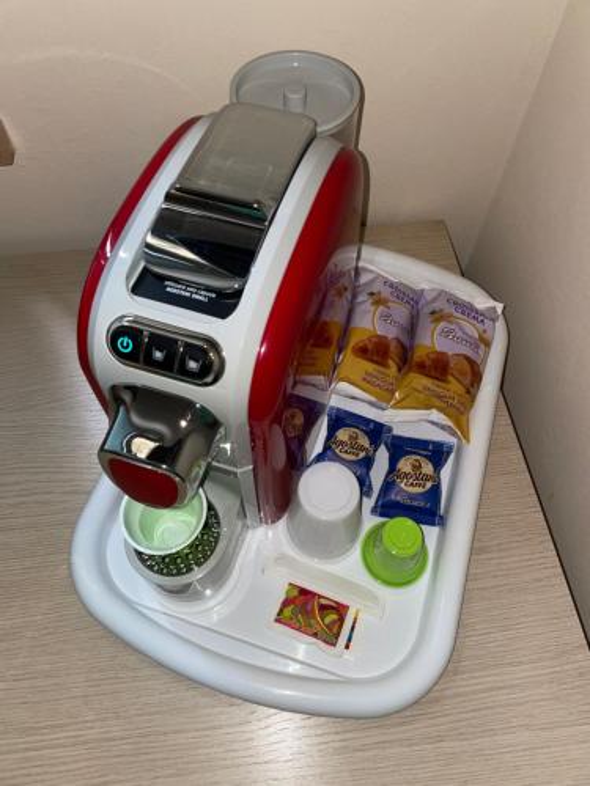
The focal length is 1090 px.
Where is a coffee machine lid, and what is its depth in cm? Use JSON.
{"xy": [301, 87], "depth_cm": 88.9}
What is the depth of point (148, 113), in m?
0.978
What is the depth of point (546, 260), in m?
0.973
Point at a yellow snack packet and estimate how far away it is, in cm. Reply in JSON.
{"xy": [447, 357], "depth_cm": 93.2}
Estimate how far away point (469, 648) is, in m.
0.851
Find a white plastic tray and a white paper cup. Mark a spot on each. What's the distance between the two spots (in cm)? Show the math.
White plastic tray: pixel (258, 587), depth: about 85.9 cm
White paper cup: pixel (326, 511), depth: about 83.0 cm
Offset in the image plane: about 8.2 cm
Depth offset = 85.9 - 83.0 = 2.9 cm
Total distance = sqrt(offset in the image plane^2 + depth offset^2) = sqrt(8.2^2 + 2.9^2) = 8.7 cm
